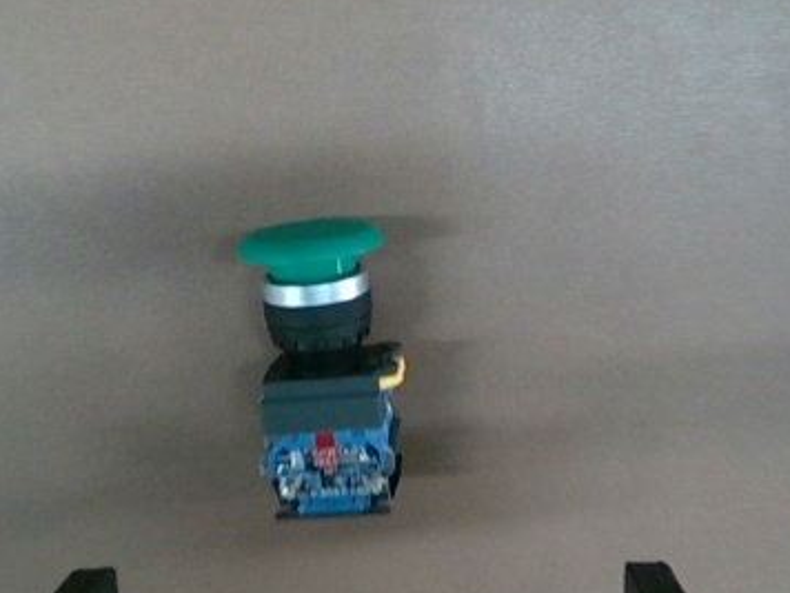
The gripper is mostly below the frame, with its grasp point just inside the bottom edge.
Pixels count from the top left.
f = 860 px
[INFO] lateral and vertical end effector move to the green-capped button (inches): 0.8 to the left, 2.2 up
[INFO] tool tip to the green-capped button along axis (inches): 2.7
